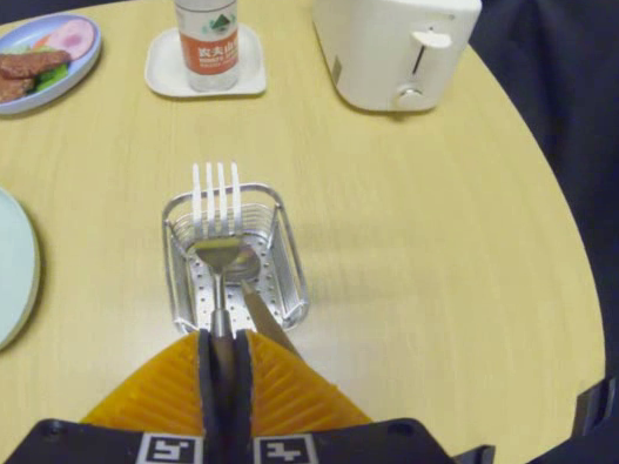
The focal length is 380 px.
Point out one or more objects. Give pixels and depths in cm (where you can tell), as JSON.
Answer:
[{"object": "holder", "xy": [283, 283]}, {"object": "fork", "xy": [216, 196]}, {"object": "pale wooden table", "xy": [406, 234], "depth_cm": 34.7}]

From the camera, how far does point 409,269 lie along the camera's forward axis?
0.333 metres

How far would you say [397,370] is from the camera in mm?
293

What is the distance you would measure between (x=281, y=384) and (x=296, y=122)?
33.4cm

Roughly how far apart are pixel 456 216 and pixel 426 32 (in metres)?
0.201

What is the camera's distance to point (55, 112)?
1.130 feet

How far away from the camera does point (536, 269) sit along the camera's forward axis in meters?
0.350

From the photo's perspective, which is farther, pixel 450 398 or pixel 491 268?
pixel 491 268

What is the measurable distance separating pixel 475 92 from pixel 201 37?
1.189ft

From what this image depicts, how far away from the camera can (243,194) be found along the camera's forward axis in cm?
34.3

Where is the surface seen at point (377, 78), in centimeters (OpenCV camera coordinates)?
(7.3, -16.7, 33.8)

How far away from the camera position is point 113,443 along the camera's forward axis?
62mm

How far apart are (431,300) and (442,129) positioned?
0.221 meters

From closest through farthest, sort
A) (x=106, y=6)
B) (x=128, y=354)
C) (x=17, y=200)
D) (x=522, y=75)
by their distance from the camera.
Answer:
(x=128, y=354)
(x=17, y=200)
(x=106, y=6)
(x=522, y=75)

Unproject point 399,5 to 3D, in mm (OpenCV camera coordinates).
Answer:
(86, -203, 250)

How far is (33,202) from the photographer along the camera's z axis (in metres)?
0.298

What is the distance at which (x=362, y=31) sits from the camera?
0.962ft

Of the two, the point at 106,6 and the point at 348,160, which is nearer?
the point at 348,160
